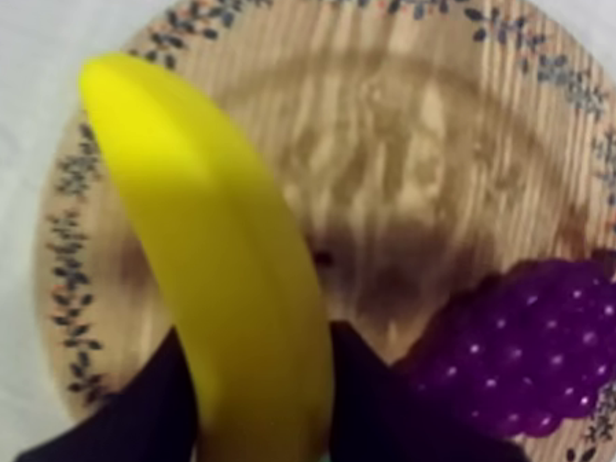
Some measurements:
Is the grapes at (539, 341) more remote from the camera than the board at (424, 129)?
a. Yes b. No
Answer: b. No
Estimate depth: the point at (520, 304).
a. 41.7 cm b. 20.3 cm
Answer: b. 20.3 cm
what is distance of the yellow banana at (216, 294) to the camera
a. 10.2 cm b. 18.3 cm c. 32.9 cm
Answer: a. 10.2 cm
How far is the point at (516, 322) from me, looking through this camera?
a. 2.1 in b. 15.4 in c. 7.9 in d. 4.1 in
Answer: c. 7.9 in
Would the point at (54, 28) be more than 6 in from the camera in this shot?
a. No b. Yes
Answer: b. Yes
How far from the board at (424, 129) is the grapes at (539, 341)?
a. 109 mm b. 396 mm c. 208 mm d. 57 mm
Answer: a. 109 mm
